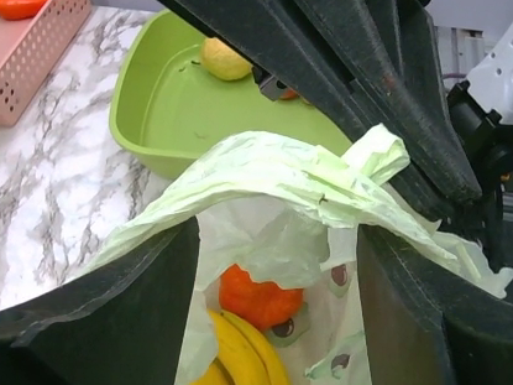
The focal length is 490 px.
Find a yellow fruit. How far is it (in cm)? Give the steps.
Position in the image: (219, 58)
Endpoints: (203, 47), (243, 77)
Apparent size = √((243 - 203)² + (77 - 47)²) = 50 px
Actual size ≈ 6.8 cm
Distance from the camera = focal length · actual size / apparent size = 490 · 6.8 / 50 = 66.6 cm
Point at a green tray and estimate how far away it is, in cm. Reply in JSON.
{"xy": [172, 112], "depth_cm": 65.5}
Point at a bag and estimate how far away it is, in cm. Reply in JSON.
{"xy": [266, 177], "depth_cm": 12.5}
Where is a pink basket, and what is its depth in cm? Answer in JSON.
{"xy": [19, 52], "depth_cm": 62.7}
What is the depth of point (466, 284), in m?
0.094
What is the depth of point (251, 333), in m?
0.422
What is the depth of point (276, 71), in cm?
14.0
